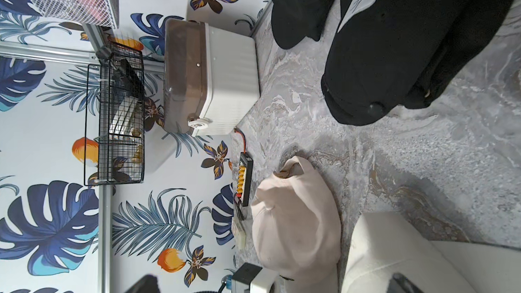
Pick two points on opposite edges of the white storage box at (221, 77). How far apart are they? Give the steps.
True size ~ 21.3 cm
Opposite edges: (164, 77), (257, 78)
Size in pixels = sqrt((257 - 164)**2 + (78 - 77)**2) = 93 px
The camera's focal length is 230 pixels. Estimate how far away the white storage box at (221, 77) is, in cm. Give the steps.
Distance = focal length * true size / size in pixels = 230 * 21.3 / 93 = 52.7 cm
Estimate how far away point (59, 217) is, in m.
0.662
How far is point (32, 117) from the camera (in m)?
0.664
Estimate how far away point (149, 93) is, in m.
0.803
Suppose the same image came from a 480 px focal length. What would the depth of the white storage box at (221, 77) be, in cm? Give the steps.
Distance = focal length * true size / size in pixels = 480 * 21.3 / 93 = 109.9 cm
